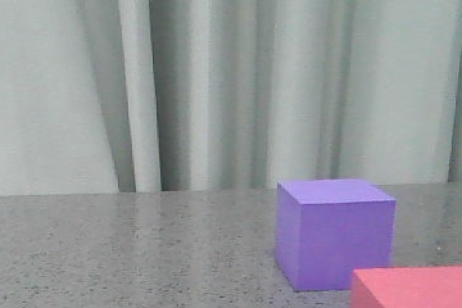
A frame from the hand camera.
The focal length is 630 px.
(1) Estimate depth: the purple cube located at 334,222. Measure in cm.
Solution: approx. 40 cm
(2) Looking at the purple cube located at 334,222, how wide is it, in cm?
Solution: approx. 8 cm
